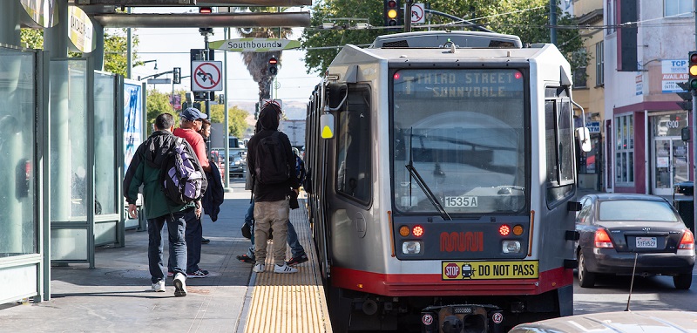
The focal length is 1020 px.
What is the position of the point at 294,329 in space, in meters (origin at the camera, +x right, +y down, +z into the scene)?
(-0.39, 1.18, 7.39)

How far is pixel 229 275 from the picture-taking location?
11.2 metres

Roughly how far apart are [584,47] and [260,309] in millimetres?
41414

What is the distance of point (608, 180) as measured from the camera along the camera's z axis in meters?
46.5

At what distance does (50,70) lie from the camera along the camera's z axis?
38.6ft

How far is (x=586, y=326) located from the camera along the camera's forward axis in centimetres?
401

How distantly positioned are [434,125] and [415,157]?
338 mm

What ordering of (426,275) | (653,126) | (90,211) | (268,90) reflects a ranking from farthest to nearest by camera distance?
(268,90), (653,126), (90,211), (426,275)

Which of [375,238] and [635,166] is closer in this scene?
[375,238]

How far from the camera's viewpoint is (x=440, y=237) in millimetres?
9055

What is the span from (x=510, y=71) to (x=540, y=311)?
2.25m

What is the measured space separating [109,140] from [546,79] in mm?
7385

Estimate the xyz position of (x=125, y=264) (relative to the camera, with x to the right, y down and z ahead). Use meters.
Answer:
(-2.67, 1.17, 12.16)

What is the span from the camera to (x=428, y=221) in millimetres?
9070

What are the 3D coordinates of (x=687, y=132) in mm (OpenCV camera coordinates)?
(8665, -879, 26031)

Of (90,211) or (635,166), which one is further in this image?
(635,166)

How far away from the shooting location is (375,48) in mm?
10234

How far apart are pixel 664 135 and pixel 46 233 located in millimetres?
34229

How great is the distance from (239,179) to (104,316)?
52.4m

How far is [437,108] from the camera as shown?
924 centimetres

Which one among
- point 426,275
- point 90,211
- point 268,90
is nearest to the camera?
point 426,275

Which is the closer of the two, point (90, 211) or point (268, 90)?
point (90, 211)

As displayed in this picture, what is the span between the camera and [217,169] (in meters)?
12.3
